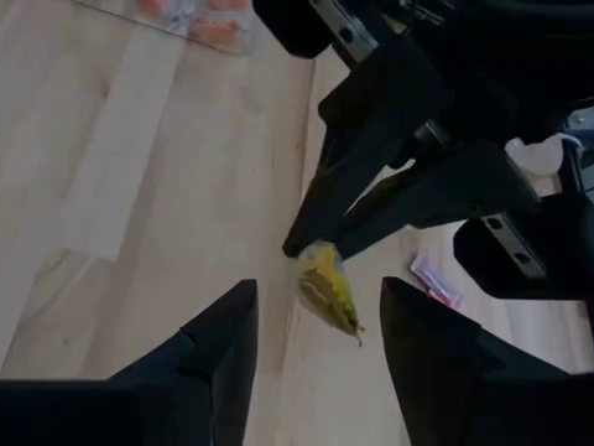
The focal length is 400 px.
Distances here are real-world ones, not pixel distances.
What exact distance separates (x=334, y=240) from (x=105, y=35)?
1.071 feet

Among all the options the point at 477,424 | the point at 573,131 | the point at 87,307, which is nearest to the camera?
the point at 477,424

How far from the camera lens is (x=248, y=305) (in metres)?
0.087

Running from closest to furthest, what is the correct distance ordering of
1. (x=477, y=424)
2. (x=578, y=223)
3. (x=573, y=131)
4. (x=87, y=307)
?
(x=477, y=424) < (x=578, y=223) < (x=87, y=307) < (x=573, y=131)

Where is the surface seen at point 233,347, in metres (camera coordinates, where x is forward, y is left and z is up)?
(0.072, 0.012, -0.023)

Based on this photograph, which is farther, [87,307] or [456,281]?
[456,281]

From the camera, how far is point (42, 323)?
0.250 m

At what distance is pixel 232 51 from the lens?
0.402m

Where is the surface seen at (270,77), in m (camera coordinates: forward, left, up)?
(0.413, 0.028, 0.149)

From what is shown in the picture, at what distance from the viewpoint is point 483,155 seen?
146 millimetres

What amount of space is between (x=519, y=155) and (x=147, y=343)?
1.525ft

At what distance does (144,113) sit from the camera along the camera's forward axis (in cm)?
33.6

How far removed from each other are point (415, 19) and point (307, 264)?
0.100 m

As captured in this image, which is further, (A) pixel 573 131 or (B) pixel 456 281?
(A) pixel 573 131

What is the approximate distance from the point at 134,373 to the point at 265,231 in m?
0.288

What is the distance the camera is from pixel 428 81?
0.455 ft

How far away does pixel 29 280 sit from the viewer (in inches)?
10.02

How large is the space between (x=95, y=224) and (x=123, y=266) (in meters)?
0.037

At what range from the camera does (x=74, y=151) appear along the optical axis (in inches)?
11.73

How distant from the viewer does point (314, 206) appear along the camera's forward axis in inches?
5.55

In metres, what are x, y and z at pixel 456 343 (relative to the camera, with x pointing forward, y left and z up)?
(0.070, -0.027, -0.021)
